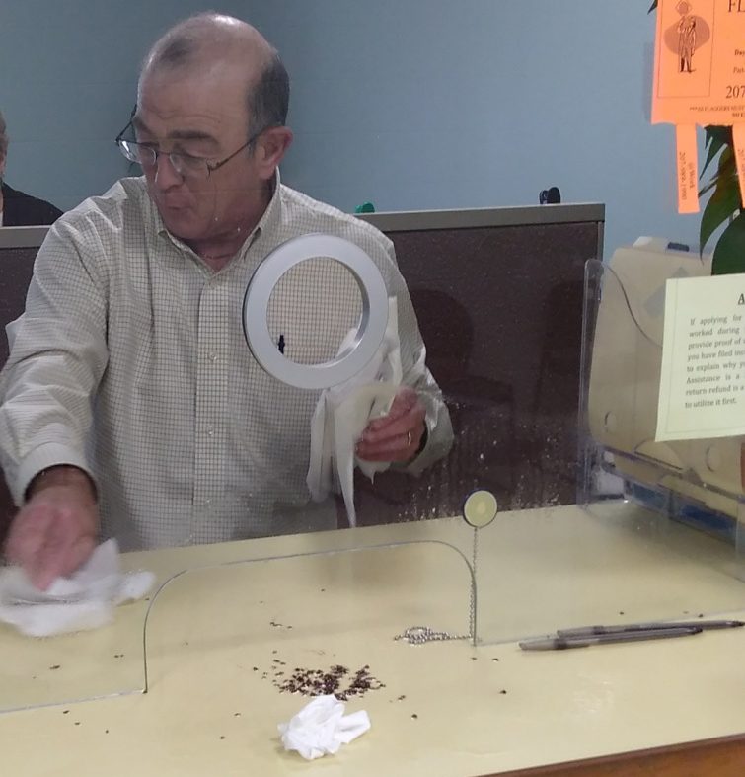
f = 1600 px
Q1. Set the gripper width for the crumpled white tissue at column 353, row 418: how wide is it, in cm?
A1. Roughly 11.4 cm.

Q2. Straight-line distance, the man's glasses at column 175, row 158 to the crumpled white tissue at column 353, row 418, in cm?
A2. Straight line: 38.2 cm.

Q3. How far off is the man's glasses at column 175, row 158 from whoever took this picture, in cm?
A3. Close to 179.3 cm.

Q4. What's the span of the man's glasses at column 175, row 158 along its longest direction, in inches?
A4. Maybe 5.7 in.

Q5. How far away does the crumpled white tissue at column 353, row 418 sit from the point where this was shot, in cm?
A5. Roughly 193.7 cm from the viewpoint.

